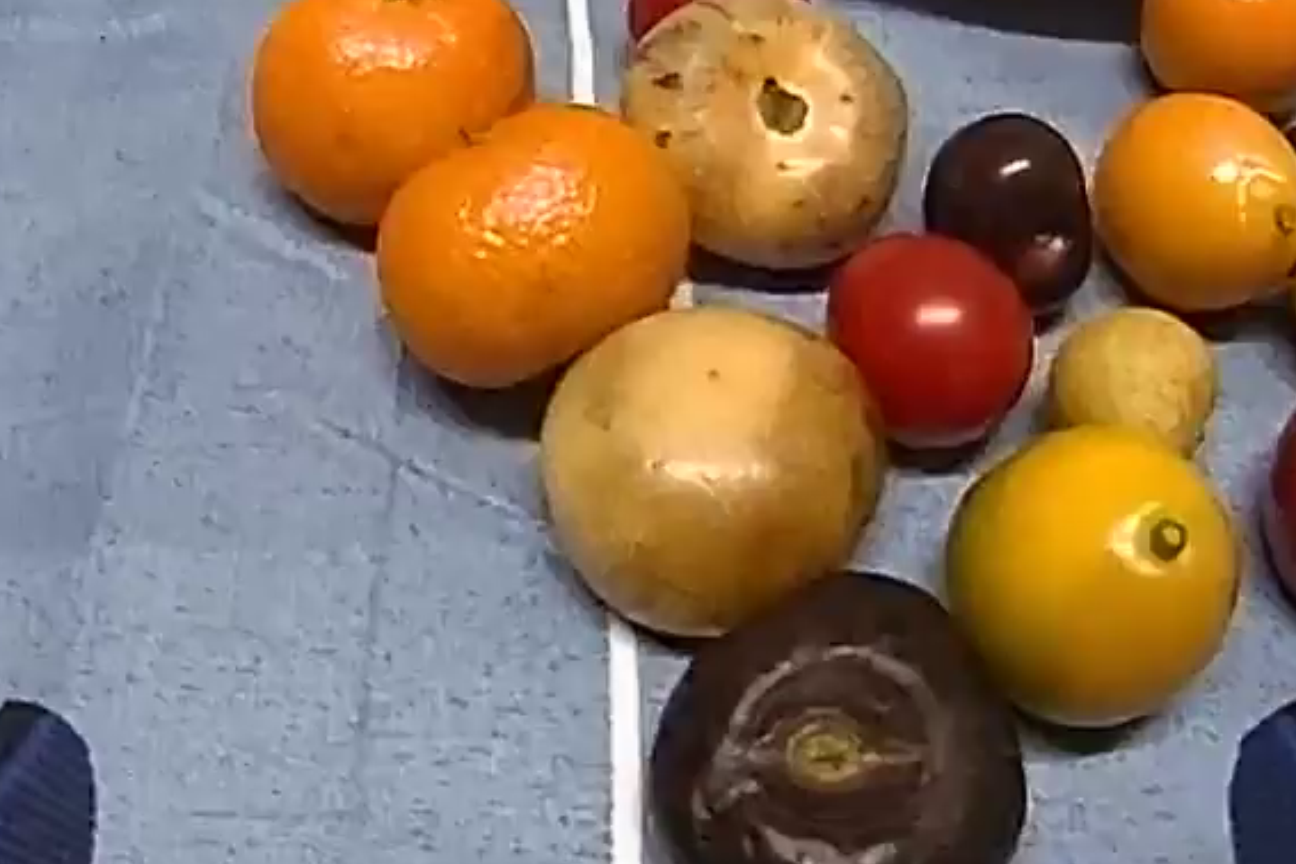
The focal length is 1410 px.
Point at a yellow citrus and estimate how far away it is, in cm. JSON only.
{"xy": [1093, 570], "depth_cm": 15.6}
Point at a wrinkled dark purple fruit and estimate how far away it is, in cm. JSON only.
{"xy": [835, 776], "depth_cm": 15.3}
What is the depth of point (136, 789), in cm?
16.3
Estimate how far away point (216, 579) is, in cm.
18.3
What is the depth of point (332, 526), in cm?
19.0
